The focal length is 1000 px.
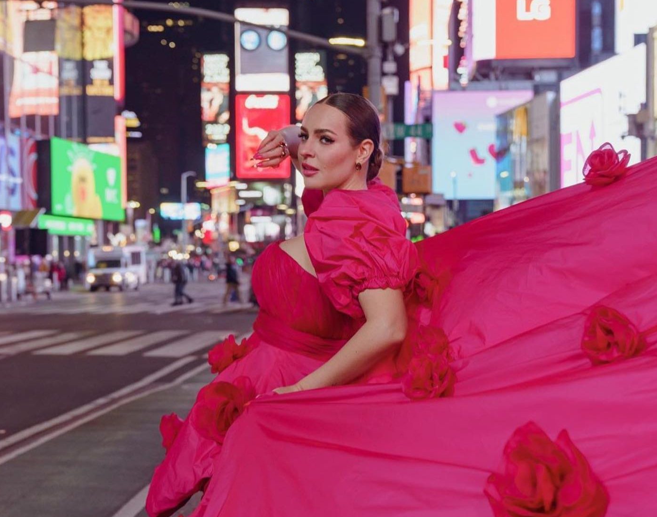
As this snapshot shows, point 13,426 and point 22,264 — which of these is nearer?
point 13,426

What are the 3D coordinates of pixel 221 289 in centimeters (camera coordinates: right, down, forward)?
(-536, 157, 5011)

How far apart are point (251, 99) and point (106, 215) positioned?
1325cm

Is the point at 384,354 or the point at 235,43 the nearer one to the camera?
the point at 384,354

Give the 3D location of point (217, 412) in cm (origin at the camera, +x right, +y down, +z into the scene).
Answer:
(-32, 44, 286)

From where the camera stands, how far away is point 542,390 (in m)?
2.26

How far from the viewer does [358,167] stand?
9.62 feet

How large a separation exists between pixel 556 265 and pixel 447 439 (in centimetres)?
65

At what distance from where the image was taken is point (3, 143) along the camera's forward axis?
47542mm

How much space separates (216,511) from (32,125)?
5434cm

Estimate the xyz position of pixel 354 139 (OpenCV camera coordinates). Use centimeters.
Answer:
(7, -35, 290)

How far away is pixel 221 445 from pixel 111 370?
11.2m

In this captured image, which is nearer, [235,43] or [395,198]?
[395,198]

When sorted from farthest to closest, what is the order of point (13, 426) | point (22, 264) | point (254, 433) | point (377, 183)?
1. point (22, 264)
2. point (13, 426)
3. point (377, 183)
4. point (254, 433)

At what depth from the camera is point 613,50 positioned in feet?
190

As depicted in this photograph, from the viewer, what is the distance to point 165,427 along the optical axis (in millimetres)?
3215

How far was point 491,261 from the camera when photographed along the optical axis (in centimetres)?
288

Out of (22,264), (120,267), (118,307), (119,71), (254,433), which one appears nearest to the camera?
(254,433)

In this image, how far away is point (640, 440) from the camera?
2.12 metres

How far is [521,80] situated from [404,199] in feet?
166

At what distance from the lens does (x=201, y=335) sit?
1967cm

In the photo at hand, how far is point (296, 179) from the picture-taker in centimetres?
7863

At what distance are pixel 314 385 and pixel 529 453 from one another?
0.74 meters
